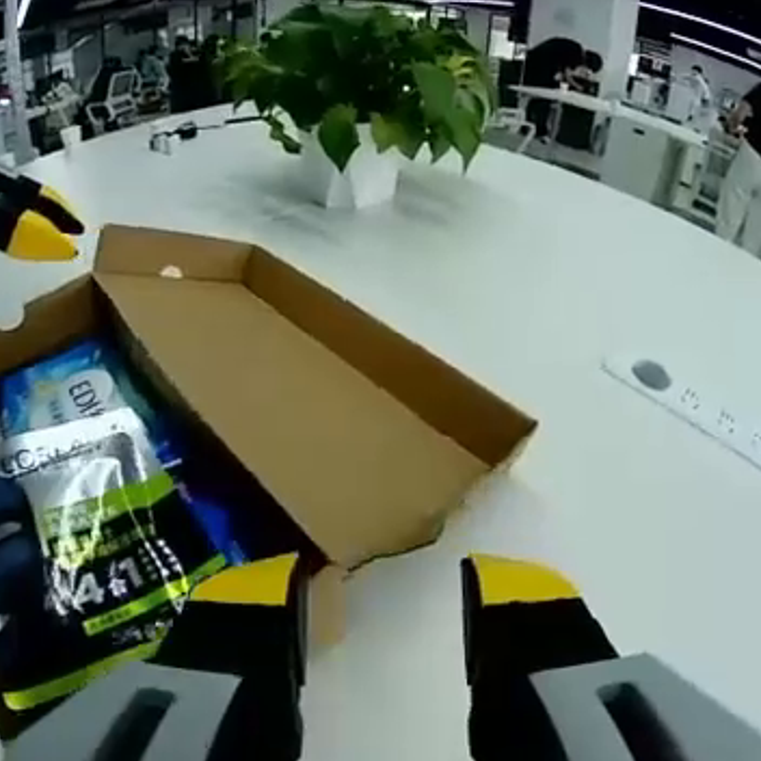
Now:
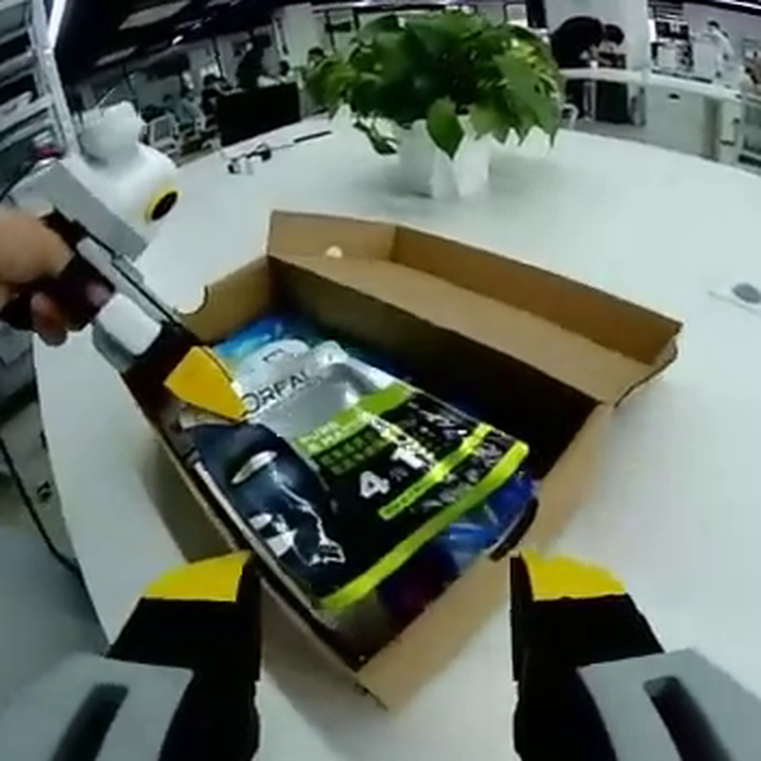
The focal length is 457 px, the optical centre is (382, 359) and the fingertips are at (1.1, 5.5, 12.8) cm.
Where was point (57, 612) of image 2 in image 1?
out of view
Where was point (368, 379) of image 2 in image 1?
[136, 463]
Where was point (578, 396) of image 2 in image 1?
[312, 549]
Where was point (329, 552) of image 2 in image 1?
[26, 650]
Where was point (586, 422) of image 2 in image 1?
[317, 576]
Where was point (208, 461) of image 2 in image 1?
out of view
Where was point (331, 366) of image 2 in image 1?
[112, 435]
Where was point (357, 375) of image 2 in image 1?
[129, 454]
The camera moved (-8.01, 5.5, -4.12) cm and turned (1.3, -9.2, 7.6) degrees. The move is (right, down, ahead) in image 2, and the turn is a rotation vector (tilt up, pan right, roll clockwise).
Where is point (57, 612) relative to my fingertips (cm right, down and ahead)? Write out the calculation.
Match in image 1: out of view, so can't triangulate
Estimated depth ≈ 21.1 cm
Right of the camera ≈ -21.8 cm
Down from the camera ≈ 17.0 cm
From the fingertips = (right, down, depth) - fingertips = (-21.8, 17.0, 21.1) - (1.1, 5.5, 12.8) = (-22.9, 11.5, 8.3) cm
Between the fingers? no
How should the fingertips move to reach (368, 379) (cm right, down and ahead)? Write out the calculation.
Match in image 1: (136, 463)
Lens distortion: too large to triangulate
Estimated depth ≈ 25.6 cm
Right of the camera = (x - centre x) * depth / focal length = (368 - 382) * 25.6 / 457 = -0.8 cm
Down from the camera = (y - centre y) * depth / focal length = (379 - 359) * 25.6 / 457 = 1.1 cm
From the fingertips = (right, down, depth) - fingertips = (-0.8, 1.1, 25.6) - (1.1, 5.5, 12.8) = (-1.9, -4.4, 12.8) cm
Between the fingers? no
